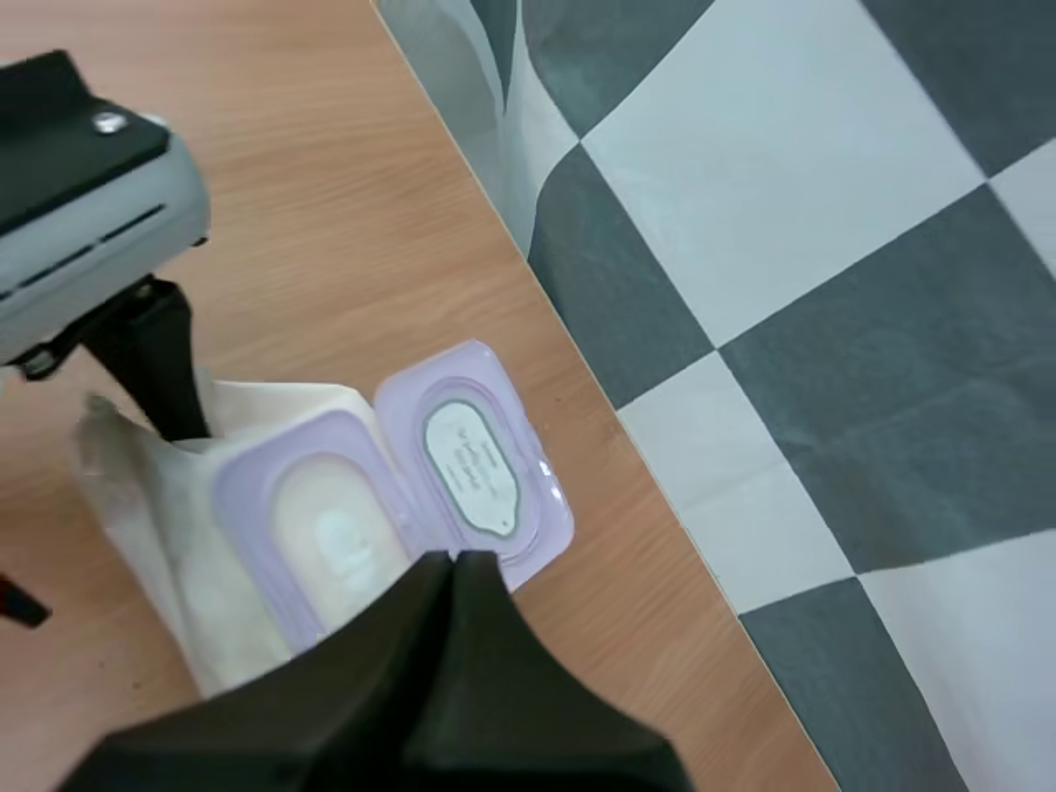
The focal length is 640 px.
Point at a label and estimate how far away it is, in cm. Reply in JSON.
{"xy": [467, 457], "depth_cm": 29.9}
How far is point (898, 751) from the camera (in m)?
0.37
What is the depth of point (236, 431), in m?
0.25
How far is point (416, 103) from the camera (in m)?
0.46
